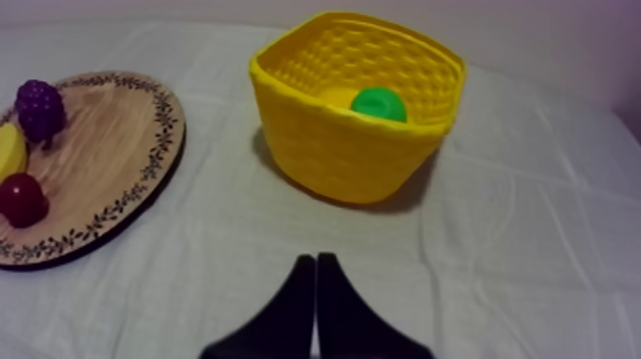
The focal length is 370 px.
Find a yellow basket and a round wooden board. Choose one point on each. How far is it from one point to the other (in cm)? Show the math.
Yellow basket: pixel (348, 158), depth ~ 29.4 cm
Round wooden board: pixel (110, 143), depth ~ 34.8 cm
Difference in the image plane ~ 25.4 cm
Depth difference = 34.8 - 29.4 = 5.4 cm
Total distance = sqrt(difference in the image plane**2 + depth difference**2) = sqrt(25.4**2 + 5.4**2) = 26.0 cm
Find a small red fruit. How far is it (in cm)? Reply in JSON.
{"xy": [21, 198], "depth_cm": 24.4}
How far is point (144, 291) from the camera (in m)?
0.25
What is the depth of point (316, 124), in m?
0.28
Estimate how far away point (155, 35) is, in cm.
53.1
